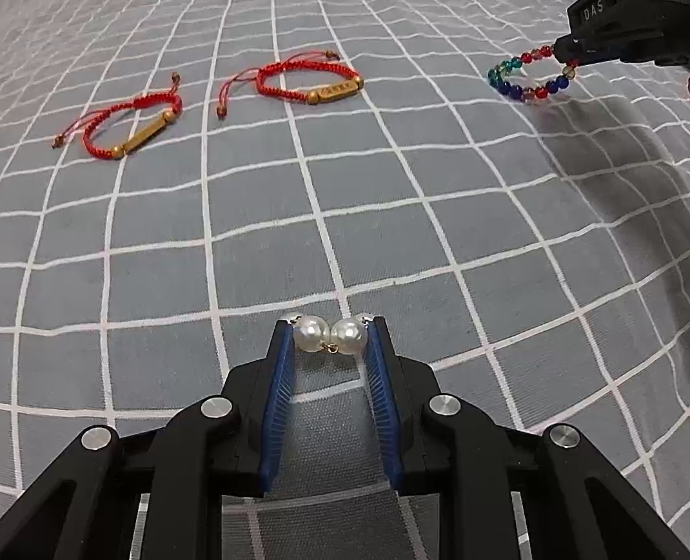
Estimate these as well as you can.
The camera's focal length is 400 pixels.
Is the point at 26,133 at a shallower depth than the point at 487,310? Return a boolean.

False

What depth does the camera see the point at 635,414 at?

130 mm.

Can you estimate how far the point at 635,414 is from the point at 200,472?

167 mm.

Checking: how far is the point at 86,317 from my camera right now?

145 mm.

